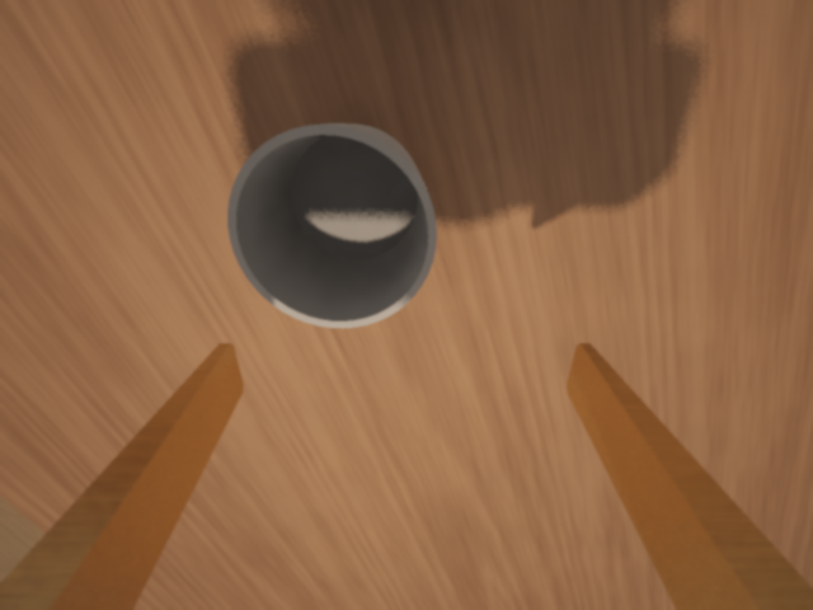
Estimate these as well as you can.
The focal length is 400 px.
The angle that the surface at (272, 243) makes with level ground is 87 degrees.
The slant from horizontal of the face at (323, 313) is 87 degrees.
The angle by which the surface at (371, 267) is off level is 87 degrees.
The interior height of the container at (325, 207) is 5.4 centimeters.
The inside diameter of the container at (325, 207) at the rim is 5.9 centimeters.
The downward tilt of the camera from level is 63 degrees.
